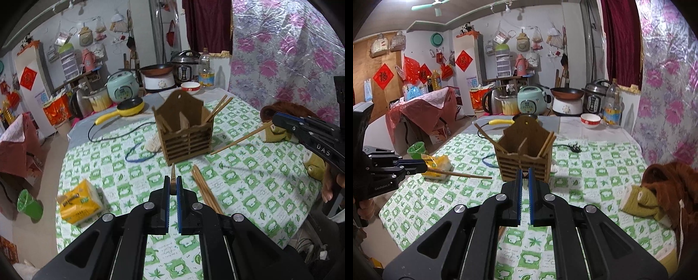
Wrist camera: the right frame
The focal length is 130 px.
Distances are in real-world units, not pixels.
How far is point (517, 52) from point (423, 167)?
8.235 feet

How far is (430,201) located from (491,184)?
22.4cm

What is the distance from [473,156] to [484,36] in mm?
2641

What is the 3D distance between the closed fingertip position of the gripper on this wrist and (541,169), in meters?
0.207

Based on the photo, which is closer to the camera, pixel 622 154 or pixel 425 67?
pixel 622 154

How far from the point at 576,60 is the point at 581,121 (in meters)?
1.693

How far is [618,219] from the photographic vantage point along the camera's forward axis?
22.5 cm

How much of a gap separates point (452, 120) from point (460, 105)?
0.822m

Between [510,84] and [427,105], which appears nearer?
[427,105]

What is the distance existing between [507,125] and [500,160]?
475 mm

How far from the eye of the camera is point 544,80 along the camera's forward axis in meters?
2.268

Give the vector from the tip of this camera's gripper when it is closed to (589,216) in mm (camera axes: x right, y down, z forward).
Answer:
(34, 7, -71)

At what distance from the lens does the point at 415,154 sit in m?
1.084

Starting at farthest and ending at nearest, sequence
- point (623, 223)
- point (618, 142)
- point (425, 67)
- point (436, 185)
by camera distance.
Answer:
point (425, 67) → point (618, 142) → point (436, 185) → point (623, 223)

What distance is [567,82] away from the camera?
203.3cm

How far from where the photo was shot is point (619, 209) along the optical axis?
249 millimetres

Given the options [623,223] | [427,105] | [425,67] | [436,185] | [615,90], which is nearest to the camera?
[623,223]

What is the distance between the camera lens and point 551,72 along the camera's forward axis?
217.4cm

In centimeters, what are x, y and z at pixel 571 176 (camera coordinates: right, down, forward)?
(14.5, 12.2, 38.9)

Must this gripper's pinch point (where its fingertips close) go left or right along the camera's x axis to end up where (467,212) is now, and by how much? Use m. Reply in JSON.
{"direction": "left", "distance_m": 0.035}

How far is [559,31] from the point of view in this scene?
170.1cm

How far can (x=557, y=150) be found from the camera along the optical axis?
0.518 metres

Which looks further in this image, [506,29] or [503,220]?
[506,29]

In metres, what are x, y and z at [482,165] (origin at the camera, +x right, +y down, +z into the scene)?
(-0.162, 0.104, 0.466)

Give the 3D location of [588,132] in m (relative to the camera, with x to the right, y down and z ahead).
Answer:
(0.331, -0.029, 0.650)

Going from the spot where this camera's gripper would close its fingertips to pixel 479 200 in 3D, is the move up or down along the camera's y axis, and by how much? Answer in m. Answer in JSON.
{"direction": "down", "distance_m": 0.142}

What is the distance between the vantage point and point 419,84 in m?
1.755
